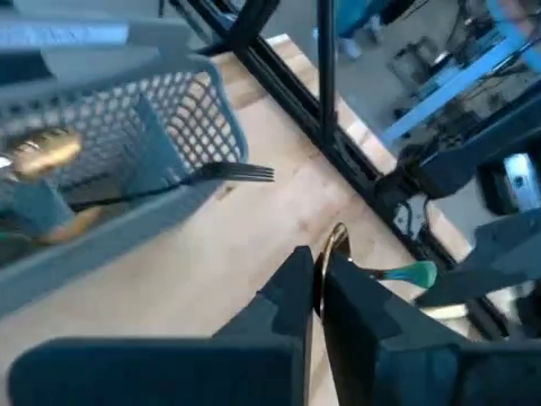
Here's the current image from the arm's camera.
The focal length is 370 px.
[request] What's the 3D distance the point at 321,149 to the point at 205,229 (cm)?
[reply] 27.8 cm
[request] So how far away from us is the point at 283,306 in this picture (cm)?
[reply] 7.0 cm
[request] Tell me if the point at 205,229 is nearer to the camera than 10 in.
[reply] no
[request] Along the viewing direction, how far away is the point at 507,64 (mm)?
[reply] 1719 mm
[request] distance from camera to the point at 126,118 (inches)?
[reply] 12.1 in
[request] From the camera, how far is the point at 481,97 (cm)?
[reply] 259.5 cm
